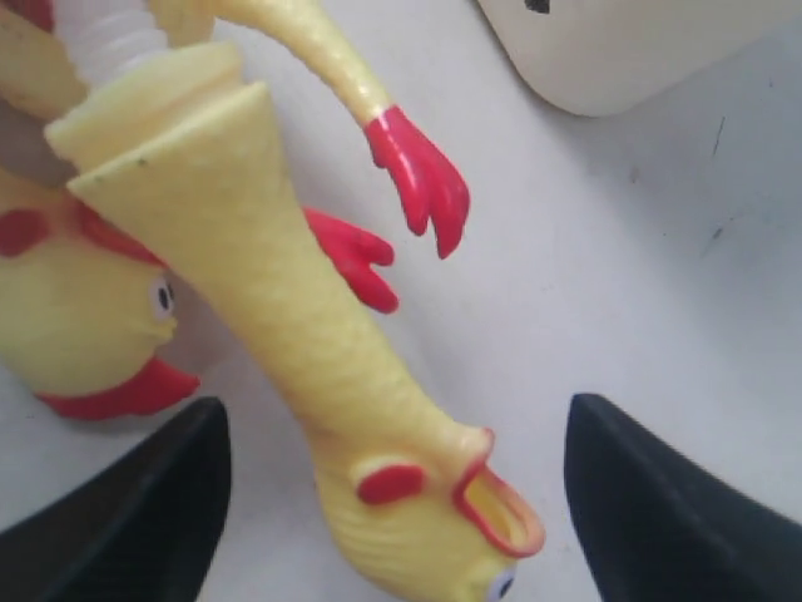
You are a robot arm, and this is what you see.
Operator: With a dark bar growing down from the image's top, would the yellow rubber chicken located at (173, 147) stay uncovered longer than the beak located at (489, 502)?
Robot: No
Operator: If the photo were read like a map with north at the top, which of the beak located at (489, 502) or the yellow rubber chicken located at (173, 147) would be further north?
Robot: The yellow rubber chicken
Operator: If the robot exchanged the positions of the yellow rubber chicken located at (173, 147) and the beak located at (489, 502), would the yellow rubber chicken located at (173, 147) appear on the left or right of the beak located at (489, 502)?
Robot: Right
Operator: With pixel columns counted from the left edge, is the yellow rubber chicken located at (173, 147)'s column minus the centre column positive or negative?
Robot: Negative
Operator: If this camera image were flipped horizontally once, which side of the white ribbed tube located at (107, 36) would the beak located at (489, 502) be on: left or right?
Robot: Left
